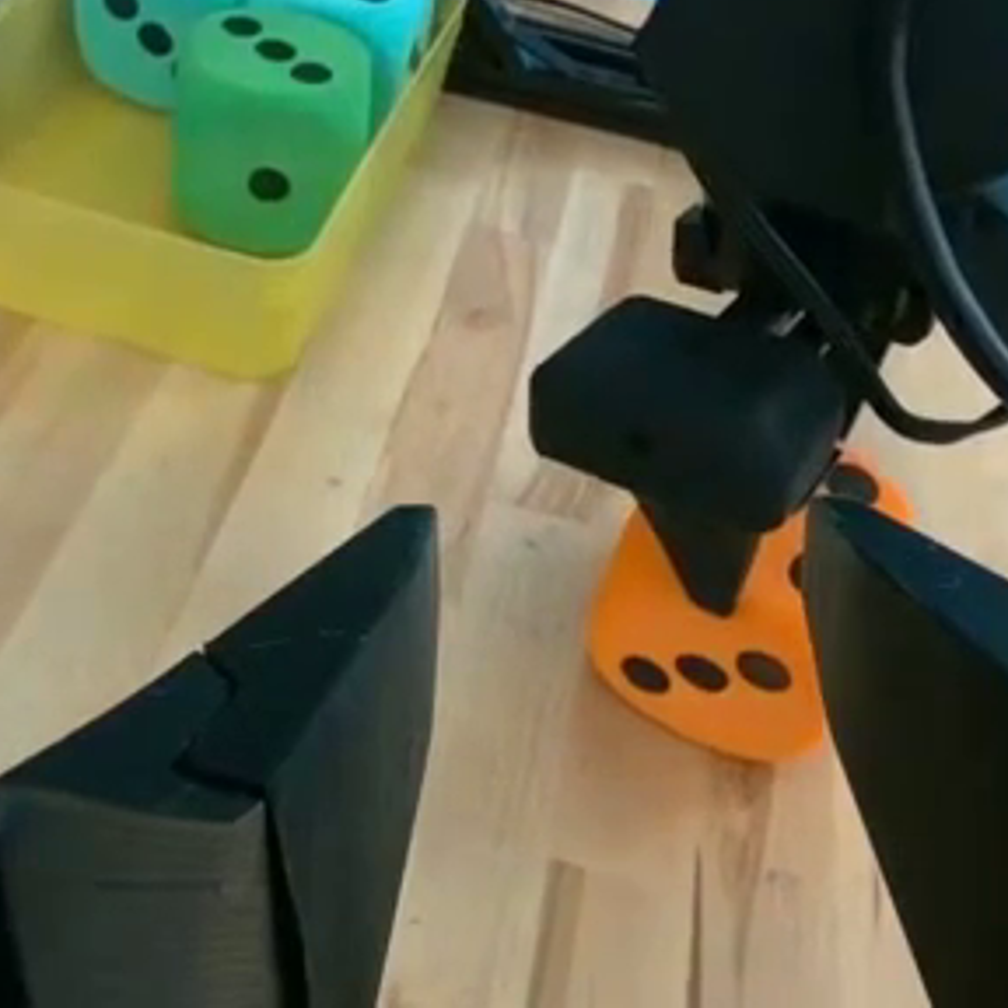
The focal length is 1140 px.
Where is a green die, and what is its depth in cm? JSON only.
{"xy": [274, 68], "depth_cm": 45.6}
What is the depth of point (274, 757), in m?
0.061
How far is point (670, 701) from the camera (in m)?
0.352
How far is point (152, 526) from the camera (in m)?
0.389
